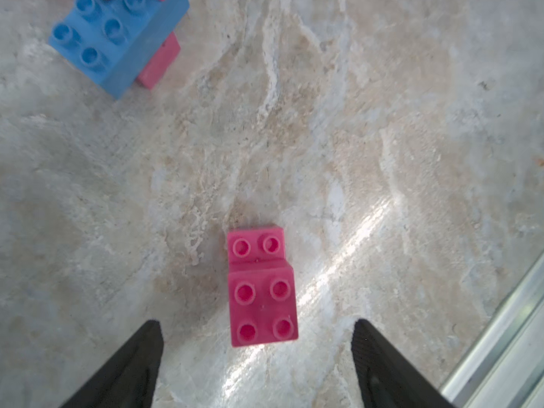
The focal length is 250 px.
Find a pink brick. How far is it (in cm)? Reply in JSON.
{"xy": [168, 51], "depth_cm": 15.1}
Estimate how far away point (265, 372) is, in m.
0.153
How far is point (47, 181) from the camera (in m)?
0.152
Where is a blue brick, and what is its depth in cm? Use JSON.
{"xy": [110, 35], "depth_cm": 11.7}
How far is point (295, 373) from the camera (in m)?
0.154
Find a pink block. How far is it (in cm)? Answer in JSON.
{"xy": [262, 293], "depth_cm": 11.7}
